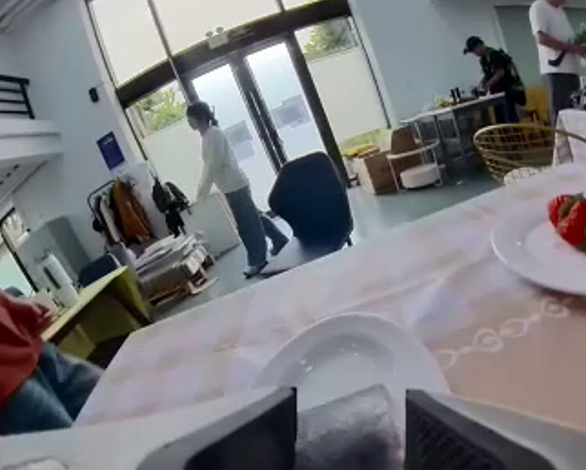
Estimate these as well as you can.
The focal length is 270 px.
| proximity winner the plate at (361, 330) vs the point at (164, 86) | The plate at (361, 330) |
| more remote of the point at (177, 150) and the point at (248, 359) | The point at (177, 150) |
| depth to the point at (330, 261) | 304 mm |
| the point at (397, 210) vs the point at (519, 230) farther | The point at (397, 210) |
